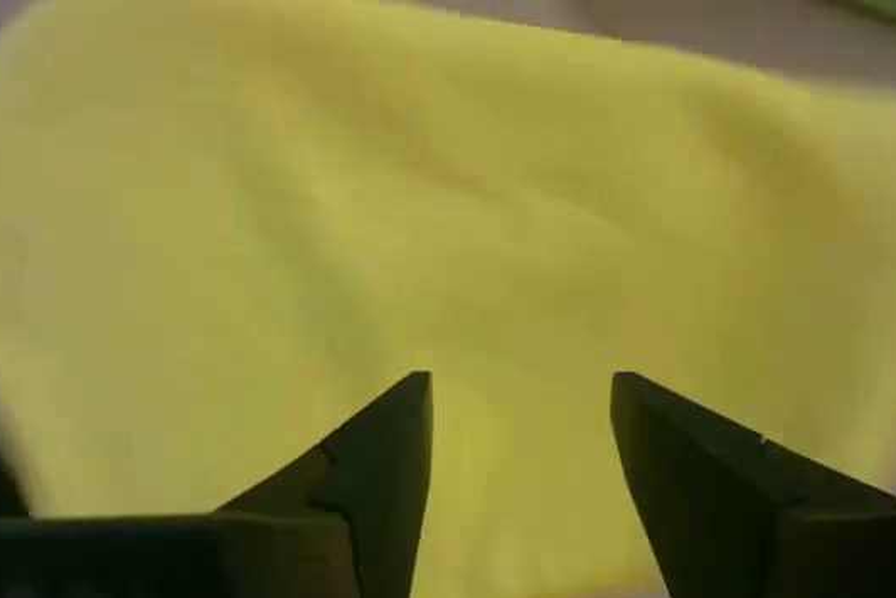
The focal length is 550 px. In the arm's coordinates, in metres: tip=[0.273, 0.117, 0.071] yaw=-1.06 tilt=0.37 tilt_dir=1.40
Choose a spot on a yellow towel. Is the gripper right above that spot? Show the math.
Yellow towel: pixel (302, 199)
Where the gripper would land: (587, 328)
Gap right in the image ≈ -0.108 m
Gap up in the image ≈ 0.045 m
Image right, in the arm's axes = (cos(yaw), sin(yaw)) = (cos(-1.06), sin(-1.06)) = (0.489, -0.872)
Image up, in the arm's axes = (-sin(yaw), cos(yaw)) = (0.872, 0.489)
Move = gap right * image right + gap up * image up = -0.108 * (0.489, -0.872) + 0.045 * (0.872, 0.489) = (-0.014, 0.116) m
Target = tip + move = (0.273, 0.117) + (-0.014, 0.116) = (0.259, 0.233) m
Distance to move = sqrt((-0.014)^2 + 0.116^2) = 0.117 m
Lined up (within 0.02 m)? 0.117 >= 0.02, so no
